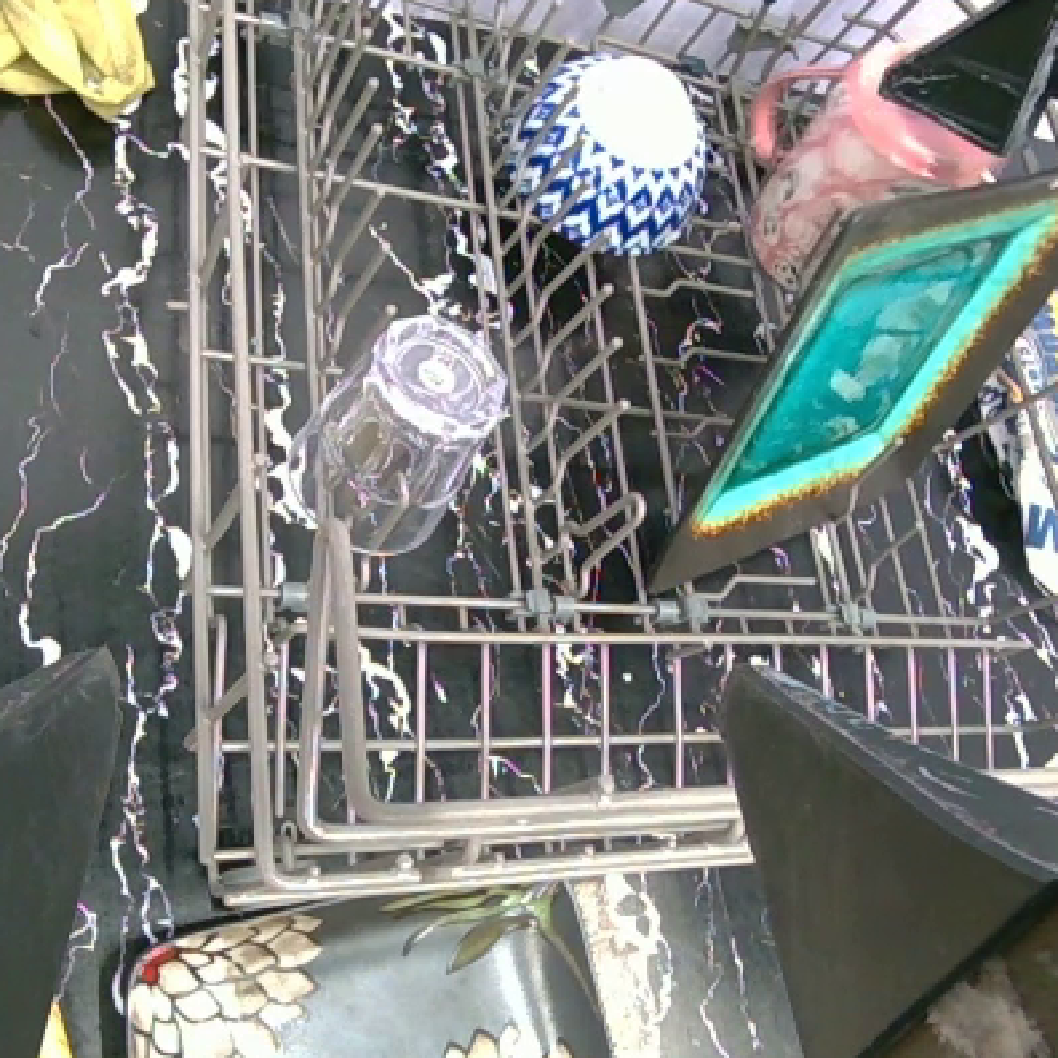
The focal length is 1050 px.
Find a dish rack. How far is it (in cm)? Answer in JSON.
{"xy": [479, 714], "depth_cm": 48.7}
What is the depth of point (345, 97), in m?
0.583
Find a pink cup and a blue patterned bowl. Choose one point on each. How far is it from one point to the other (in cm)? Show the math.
Pink cup: pixel (866, 148), depth: about 52.0 cm
Blue patterned bowl: pixel (634, 174), depth: about 53.0 cm
Difference across the image: about 11.6 cm
Depth difference = 53.0 - 52.0 = 1.0 cm
Distance = sqrt(difference across the image^2 + depth difference^2) = sqrt(11.6^2 + 1.0^2) = 11.6 cm
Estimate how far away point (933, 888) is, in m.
0.089
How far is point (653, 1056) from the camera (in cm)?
46.3
